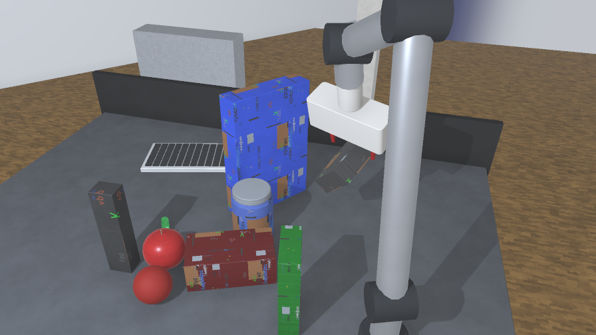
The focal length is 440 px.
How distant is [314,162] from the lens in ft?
3.919

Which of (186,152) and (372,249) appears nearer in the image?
(372,249)

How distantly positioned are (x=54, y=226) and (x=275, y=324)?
1.784ft

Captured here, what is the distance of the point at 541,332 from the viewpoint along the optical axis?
66.62 inches

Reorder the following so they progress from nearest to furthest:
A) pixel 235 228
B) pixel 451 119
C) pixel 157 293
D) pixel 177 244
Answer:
pixel 157 293
pixel 177 244
pixel 235 228
pixel 451 119

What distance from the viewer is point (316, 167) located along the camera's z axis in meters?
1.173

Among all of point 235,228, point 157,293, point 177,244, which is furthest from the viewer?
point 235,228

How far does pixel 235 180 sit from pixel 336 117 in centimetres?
28.7

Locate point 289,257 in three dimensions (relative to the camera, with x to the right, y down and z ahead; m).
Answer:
(-0.012, 0.133, 0.656)

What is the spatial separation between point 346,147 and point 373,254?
22.5cm

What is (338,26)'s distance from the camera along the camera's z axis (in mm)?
644

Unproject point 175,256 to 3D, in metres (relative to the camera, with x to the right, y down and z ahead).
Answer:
(-0.227, 0.165, 0.827)

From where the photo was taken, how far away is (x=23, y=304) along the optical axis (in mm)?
782

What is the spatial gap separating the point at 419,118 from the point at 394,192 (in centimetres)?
10.2

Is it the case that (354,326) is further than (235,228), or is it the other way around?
(235,228)

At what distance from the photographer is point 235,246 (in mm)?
822

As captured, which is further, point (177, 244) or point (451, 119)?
point (451, 119)

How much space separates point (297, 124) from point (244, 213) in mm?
239

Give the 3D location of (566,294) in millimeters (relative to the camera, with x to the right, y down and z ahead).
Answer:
(1117, 527, 1852)

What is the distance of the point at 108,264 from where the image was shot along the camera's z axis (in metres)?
0.845

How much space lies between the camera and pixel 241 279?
81.4 centimetres

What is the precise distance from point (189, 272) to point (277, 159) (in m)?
0.314

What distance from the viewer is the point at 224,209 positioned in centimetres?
101.7
